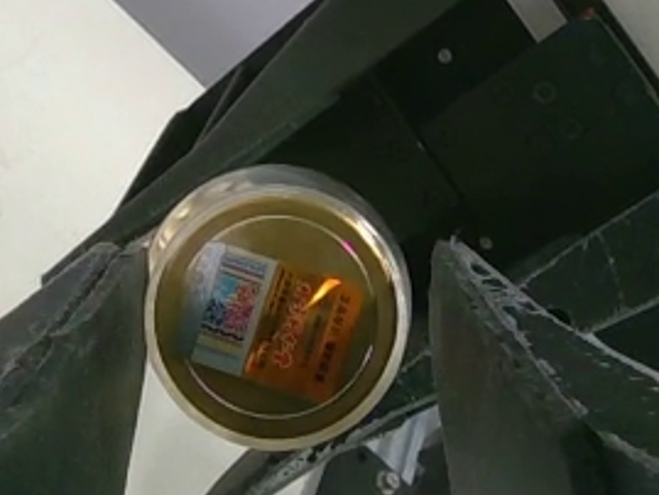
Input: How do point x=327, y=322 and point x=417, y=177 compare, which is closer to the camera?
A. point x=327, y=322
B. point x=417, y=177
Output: A
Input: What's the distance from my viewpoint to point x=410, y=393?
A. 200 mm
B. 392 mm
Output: A
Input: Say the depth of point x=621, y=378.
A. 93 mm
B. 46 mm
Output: A
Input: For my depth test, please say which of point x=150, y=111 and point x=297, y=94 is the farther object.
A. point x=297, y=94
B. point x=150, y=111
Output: B
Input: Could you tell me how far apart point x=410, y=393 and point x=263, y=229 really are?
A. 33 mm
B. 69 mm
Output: B
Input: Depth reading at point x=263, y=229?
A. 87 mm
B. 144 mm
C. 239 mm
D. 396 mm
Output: B
